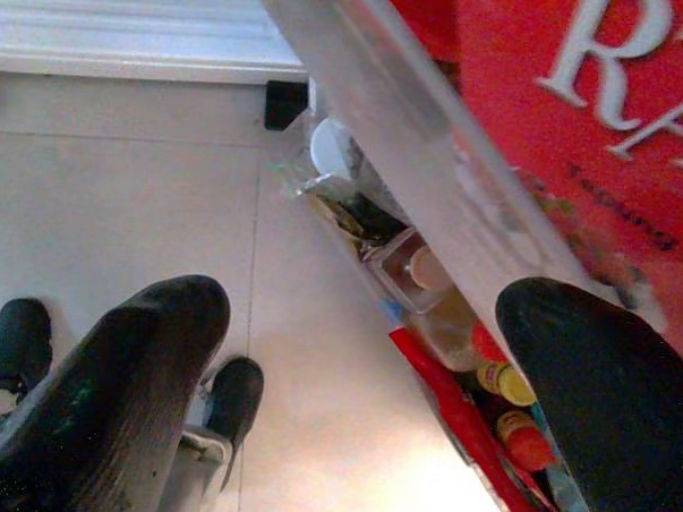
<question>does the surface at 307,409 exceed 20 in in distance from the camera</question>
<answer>yes</answer>
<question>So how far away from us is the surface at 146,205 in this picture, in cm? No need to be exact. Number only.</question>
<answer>66</answer>
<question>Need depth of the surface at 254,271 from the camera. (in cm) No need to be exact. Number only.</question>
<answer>67</answer>
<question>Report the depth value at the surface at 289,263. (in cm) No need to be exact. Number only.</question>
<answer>67</answer>
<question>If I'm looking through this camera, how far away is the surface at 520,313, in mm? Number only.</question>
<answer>94</answer>
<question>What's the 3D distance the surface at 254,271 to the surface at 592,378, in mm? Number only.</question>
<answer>617</answer>
